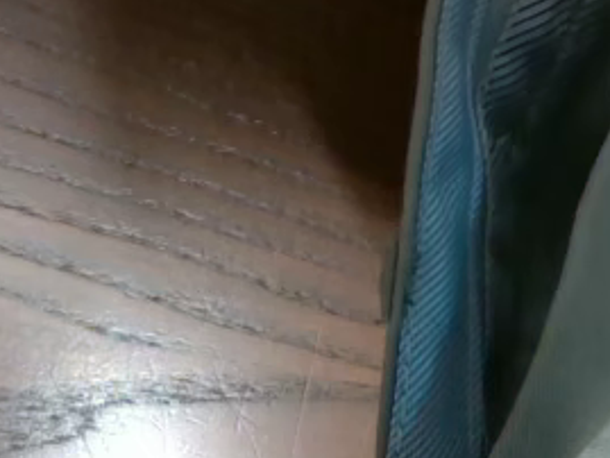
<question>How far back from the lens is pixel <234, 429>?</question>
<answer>About 17 cm.</answer>
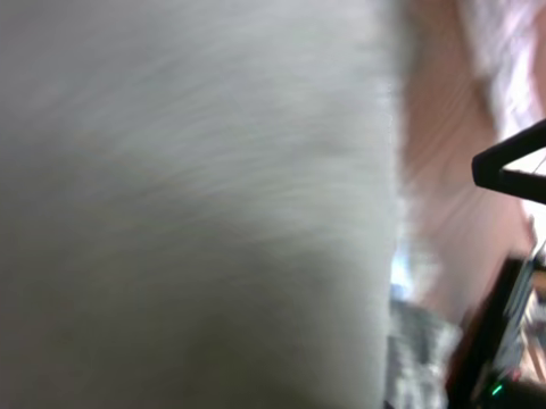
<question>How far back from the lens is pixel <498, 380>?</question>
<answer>About 37 cm.</answer>
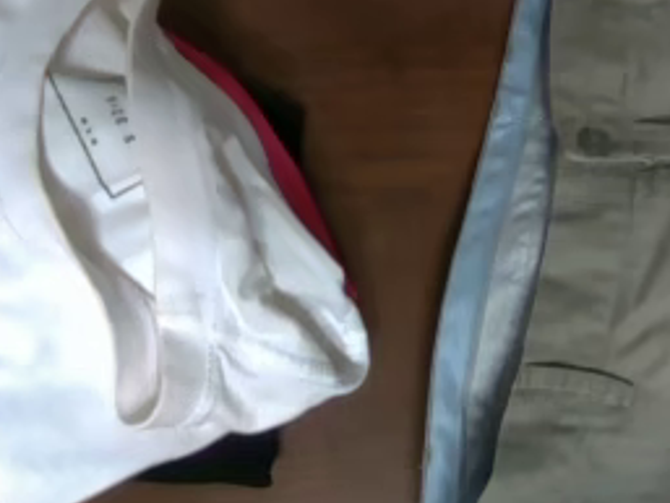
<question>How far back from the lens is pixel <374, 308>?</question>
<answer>About 41 cm.</answer>
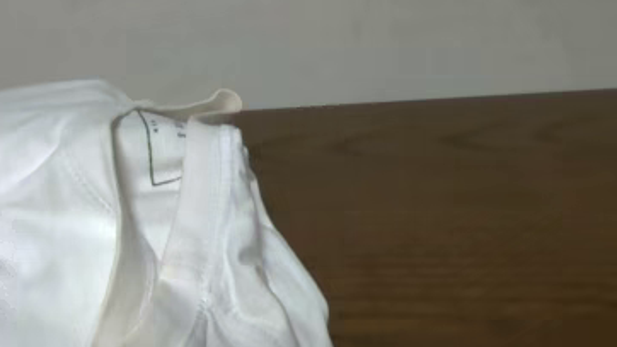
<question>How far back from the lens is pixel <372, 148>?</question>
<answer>About 54 cm.</answer>
